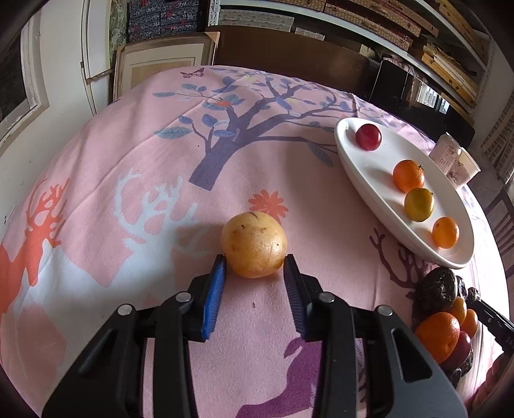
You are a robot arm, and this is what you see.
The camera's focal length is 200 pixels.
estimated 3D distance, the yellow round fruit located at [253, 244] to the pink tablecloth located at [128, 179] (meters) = 0.129
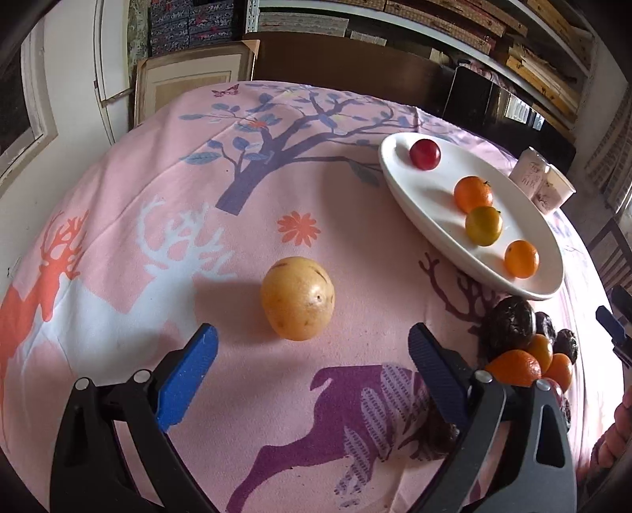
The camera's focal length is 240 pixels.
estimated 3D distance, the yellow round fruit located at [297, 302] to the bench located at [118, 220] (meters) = 0.170
